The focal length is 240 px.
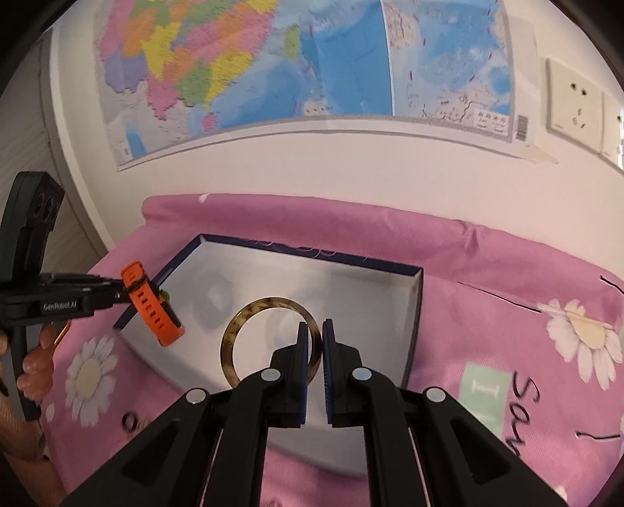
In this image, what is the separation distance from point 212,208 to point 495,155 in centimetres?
43.7

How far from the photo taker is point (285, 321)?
0.225 metres

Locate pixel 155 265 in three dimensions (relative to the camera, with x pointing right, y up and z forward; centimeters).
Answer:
(-26.6, 0.7, 34.0)

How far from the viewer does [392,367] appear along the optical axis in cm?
17.8

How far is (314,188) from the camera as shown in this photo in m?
0.315

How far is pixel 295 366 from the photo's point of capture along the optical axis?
0.082 metres

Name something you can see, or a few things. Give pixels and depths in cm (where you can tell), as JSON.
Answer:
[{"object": "map", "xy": [254, 62]}, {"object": "watch", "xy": [152, 308], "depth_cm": 12.7}, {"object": "tortoiseshell bangle", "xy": [234, 332]}, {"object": "box", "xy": [415, 324], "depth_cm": 17.4}]

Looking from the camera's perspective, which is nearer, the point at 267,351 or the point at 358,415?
the point at 358,415

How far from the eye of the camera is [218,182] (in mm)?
384

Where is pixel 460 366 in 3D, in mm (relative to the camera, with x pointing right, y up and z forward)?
(125, -82, 163)

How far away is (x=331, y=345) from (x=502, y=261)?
0.847 feet

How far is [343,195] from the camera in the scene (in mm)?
303

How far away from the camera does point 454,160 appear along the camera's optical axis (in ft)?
0.678

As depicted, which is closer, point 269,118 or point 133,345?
point 133,345

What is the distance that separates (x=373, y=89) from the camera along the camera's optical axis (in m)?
0.195

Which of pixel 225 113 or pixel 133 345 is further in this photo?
pixel 225 113

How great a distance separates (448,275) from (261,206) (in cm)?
28.3

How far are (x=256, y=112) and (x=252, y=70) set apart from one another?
0.211 ft
